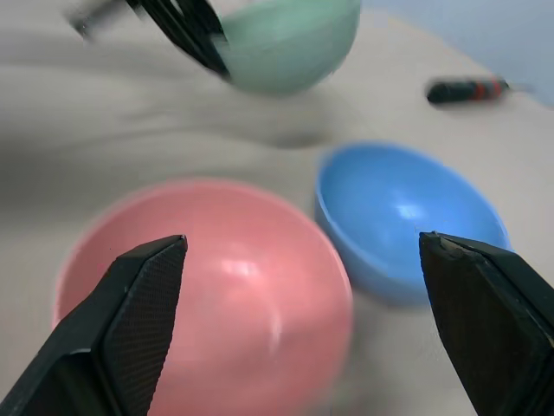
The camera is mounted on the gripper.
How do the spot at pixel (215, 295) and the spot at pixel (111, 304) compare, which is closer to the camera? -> the spot at pixel (111, 304)
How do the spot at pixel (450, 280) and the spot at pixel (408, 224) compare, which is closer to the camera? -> the spot at pixel (450, 280)
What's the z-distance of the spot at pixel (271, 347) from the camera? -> approximately 19.9 centimeters
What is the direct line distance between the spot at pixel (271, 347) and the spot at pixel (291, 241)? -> approximately 6.4 centimeters
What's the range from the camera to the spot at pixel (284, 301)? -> approximately 21.4 centimeters
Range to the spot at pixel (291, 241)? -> approximately 21.6 centimeters
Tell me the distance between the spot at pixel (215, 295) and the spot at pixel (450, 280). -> approximately 15.7 centimeters
